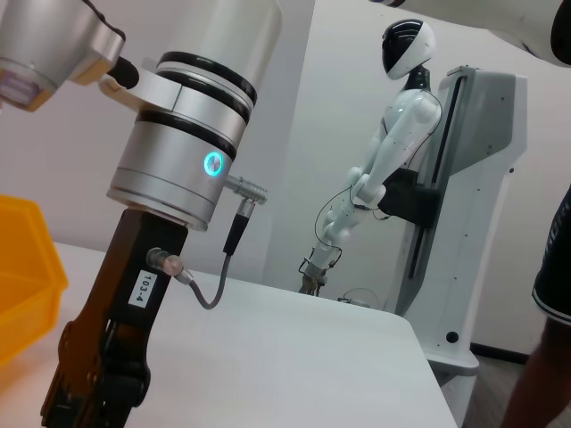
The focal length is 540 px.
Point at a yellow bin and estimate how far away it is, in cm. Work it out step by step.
Pixel: (32, 275)
Edges: (33, 202), (33, 341)
Size in pixels = 341 - 202 = 139 px
Real size: about 10.7 cm
Depth = focal length * real size / size in pixels = 540 * 10.7 / 139 = 41.6 cm
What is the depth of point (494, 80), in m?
1.883
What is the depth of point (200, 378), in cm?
45.6
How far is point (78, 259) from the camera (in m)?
0.694
